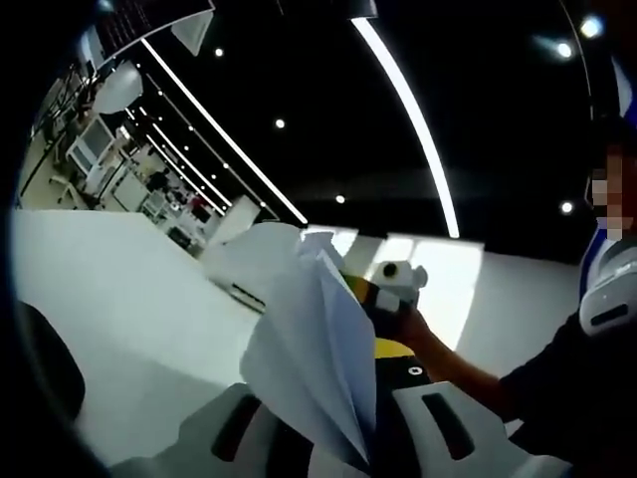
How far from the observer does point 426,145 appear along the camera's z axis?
5.615ft

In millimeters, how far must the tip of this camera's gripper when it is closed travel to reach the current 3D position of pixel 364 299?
103

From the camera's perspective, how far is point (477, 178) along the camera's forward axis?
2.160m

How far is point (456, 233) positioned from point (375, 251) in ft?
5.207

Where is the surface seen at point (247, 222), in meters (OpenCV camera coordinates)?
(-2.714, -0.507, 5.923)

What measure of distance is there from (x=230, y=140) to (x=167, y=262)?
3.887m

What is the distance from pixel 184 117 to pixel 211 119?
61.68 inches

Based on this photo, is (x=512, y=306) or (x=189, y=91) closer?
(x=512, y=306)

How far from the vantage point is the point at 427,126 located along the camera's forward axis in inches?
60.55

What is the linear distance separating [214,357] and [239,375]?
3.8cm

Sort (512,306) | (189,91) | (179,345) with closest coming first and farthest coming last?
(179,345)
(512,306)
(189,91)

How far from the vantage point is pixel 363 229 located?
4348mm

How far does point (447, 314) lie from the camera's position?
2.384 m

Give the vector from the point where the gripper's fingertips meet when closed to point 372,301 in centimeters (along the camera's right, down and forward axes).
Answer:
(4.3, 1.9, 10.3)

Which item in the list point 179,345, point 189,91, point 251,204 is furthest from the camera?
point 251,204

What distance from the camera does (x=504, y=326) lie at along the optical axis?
5.926ft

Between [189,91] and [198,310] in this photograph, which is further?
[189,91]

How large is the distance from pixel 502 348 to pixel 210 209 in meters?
7.412

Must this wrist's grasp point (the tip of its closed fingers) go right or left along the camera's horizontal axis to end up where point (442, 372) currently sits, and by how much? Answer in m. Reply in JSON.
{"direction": "right", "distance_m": 0.153}

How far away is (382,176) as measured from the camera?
10.106 feet

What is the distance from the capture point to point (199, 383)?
0.388 feet

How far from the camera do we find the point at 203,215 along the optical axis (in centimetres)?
540.2

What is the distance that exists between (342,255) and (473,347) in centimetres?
289.3

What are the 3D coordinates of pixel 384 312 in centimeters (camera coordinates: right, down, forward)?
(6.0, 9.2, 24.9)

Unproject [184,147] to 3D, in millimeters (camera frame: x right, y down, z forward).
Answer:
(-4759, -2849, 4789)

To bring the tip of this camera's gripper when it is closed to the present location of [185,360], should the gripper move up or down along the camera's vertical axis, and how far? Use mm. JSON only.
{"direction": "down", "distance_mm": 65}
